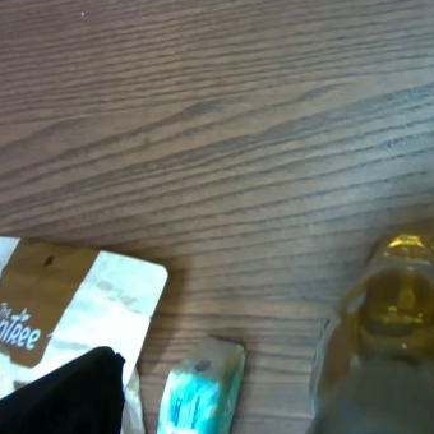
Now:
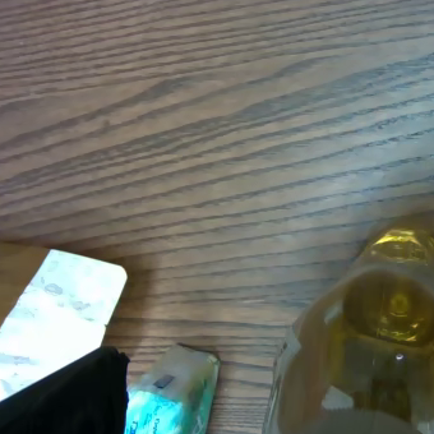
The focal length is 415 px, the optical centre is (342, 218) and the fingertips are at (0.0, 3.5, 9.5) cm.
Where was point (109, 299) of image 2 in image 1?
[152, 294]
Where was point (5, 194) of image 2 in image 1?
[54, 202]
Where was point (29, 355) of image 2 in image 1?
[87, 342]
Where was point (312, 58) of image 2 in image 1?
[329, 84]
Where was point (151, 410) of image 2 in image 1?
[193, 389]
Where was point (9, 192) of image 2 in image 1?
[58, 200]
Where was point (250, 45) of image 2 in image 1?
[275, 73]
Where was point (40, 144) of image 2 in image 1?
[86, 158]
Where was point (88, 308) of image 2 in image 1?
[135, 302]
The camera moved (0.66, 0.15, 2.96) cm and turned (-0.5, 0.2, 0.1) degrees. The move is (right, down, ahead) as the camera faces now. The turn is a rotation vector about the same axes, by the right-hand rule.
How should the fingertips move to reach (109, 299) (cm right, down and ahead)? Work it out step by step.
Match in image 1: (152, 294)
Lens distortion: small
Corrected for the turn = (152, 294) rotated by (0.5, -0.2, -0.1) degrees = (151, 291)
Shift in x = 151 - 109 = 42 px
Pixels from centre = 151 - 342 = -191 px
Depth = (focal length * move right - pixels from centre * move ahead) / shift = (415 * 0.66 - (-191) * 2.96) / 42 = (273.9 - (-565.36)) / 42 = 839.26 / 42 = 20.0 cm
Right of the camera = (x - centre x) * depth / focal length = (109 - 342) * 20.0 / 415 = -11.2 cm
Down from the camera = (y - centre y) * depth / focal length = (299 - 218) * 20.0 / 415 = 3.9 cm
Offset = (right, down, depth) - fingertips = (-11.2, 3.9, 20.0) - (0.0, 3.5, 9.5) = (-11.2, 0.4, 10.5) cm
Would the fingertips close on that exact spot? no
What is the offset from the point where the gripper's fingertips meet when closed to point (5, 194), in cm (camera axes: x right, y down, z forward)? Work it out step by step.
Match in image 1: (54, 202)
Lens distortion: small
Corrected for the turn = (54, 202) rotated by (0.5, -0.2, -0.1) degrees = (52, 199)
Shift in x = 52 - 5 = 47 px
Pixels from centre = 52 - 342 = -290 px
Depth = (focal length * move right - pixels from centre * move ahead) / shift = (415 * 0.66 - (-290) * 2.96) / 47 = (273.9 - (-858.4)) / 47 = 1132.3 / 47 = 24.1 cm
Right of the camera: about -19.8 cm
Down from the camera: about -1.4 cm
Offset = (right, down, depth) - fingertips = (-19.8, -1.4, 24.1) - (0.0, 3.5, 9.5) = (-19.8, -4.9, 14.6) cm
Would the fingertips close on that exact spot? no
